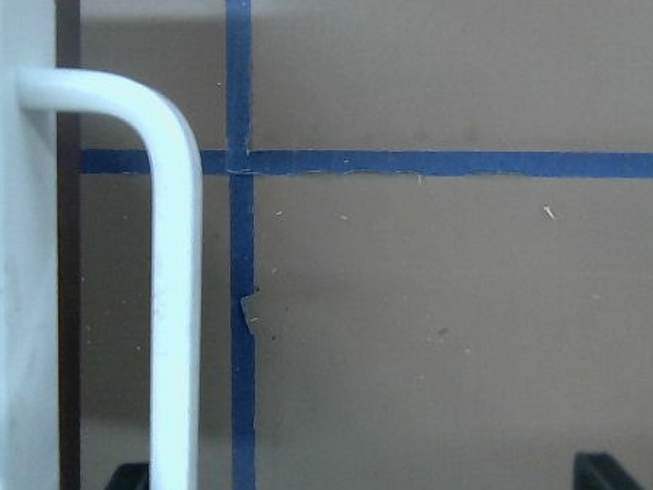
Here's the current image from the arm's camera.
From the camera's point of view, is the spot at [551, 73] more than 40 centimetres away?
nope
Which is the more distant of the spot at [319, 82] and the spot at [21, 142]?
spot at [319, 82]
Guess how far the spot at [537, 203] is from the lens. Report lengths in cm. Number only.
26.6
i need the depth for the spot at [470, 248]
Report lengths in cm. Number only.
26.9
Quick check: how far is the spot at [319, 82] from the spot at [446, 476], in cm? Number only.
16.9
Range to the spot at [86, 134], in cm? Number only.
27.0
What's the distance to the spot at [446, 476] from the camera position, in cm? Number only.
28.3
